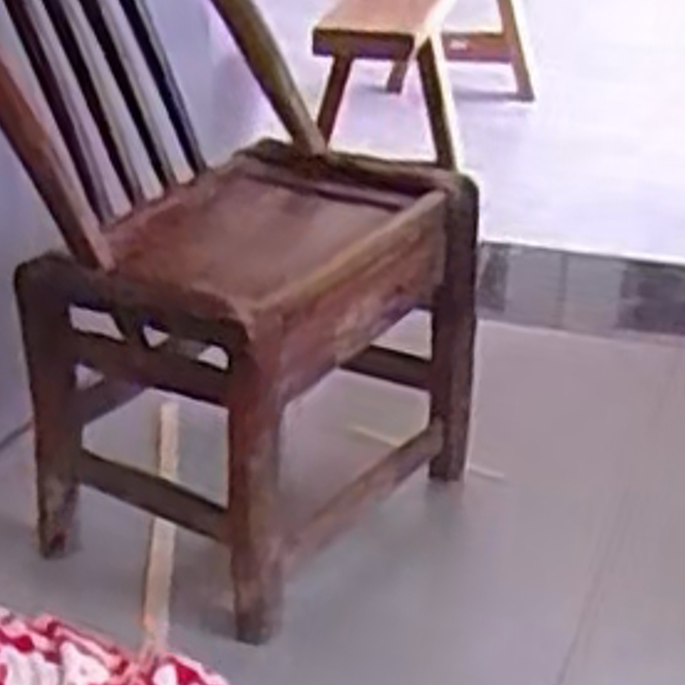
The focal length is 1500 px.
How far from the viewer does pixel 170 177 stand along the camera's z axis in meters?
1.526

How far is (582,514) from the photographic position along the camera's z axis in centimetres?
156.9

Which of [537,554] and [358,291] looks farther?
[537,554]

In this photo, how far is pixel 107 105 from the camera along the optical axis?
1.483 m

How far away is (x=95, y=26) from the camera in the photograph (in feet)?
4.852

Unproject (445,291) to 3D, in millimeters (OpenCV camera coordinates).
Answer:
(105, -52, 1569)

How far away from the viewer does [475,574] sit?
1551 mm

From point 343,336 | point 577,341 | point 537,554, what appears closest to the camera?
point 343,336

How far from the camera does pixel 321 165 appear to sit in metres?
1.553

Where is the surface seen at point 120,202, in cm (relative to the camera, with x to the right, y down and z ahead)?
(-21.7, -13.7, 146.6)

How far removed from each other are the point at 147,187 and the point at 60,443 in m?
0.272

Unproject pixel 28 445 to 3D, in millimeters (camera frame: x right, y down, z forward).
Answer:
(-310, 101, 1467)

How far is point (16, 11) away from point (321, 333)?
0.452 meters

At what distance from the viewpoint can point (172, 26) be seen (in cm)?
163.8

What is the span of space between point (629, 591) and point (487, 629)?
0.464ft

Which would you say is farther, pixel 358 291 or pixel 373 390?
pixel 373 390

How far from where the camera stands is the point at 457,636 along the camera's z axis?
1.491 m

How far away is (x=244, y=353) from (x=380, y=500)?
42.9cm

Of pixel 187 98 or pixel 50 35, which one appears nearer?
pixel 50 35

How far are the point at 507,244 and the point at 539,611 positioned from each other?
0.876 m

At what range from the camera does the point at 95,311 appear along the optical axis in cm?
133.0

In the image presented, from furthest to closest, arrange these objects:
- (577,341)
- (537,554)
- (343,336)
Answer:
(577,341) > (537,554) > (343,336)

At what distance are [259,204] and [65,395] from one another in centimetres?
29.3
